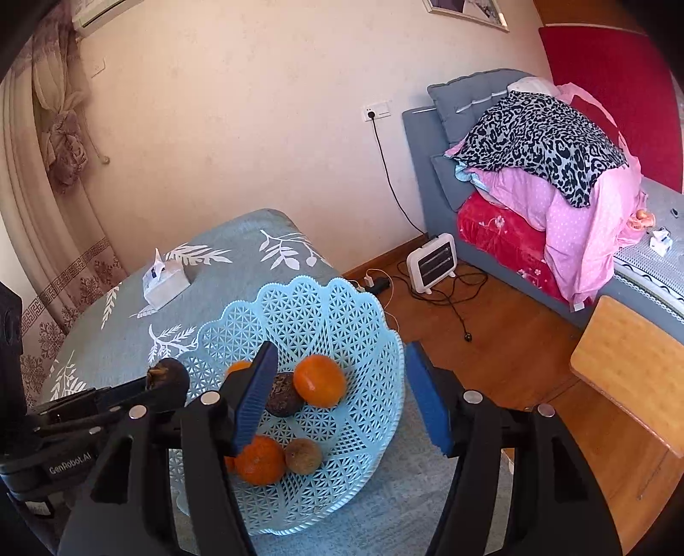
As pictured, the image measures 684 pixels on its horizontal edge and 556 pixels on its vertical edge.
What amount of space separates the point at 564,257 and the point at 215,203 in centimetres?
154.2

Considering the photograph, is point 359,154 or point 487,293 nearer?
point 487,293

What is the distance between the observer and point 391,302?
138.3 centimetres

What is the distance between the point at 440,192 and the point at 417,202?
225 mm

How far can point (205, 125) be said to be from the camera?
0.953 metres

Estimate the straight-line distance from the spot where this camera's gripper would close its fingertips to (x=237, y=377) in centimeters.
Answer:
5.5

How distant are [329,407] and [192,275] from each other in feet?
1.451

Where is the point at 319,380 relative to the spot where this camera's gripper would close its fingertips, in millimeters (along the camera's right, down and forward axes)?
(-15, 35, 50)

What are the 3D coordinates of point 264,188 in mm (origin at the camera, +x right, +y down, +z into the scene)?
(-363, -451, 1196)

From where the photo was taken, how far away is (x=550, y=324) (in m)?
0.897

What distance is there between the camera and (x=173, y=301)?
0.427 metres

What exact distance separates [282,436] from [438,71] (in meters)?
1.940

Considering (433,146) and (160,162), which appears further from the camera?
(433,146)

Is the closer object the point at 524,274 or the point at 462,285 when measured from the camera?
the point at 524,274

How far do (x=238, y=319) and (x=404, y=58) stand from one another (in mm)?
1695

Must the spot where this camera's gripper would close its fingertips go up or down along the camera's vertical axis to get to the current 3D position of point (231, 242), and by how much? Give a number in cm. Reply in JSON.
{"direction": "up", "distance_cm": 12.4}

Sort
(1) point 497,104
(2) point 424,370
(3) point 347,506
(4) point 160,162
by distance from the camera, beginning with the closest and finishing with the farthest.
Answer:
(2) point 424,370
(3) point 347,506
(4) point 160,162
(1) point 497,104

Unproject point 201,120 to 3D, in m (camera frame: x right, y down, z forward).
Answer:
(-0.637, -0.743, 0.934)

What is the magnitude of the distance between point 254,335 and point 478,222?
1251mm

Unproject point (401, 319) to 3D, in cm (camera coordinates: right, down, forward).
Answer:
(30.8, 19.2, 126.5)

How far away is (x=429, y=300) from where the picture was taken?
130.9 cm

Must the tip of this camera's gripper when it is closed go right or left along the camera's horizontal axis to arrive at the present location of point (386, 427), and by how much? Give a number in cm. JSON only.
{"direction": "right", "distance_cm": 2.4}

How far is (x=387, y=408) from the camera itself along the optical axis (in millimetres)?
139

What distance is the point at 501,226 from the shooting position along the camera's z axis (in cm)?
104.7

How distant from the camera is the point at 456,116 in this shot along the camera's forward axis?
1131 mm

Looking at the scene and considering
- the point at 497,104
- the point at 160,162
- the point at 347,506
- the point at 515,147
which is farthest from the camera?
the point at 497,104

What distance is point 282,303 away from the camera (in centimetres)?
25.3
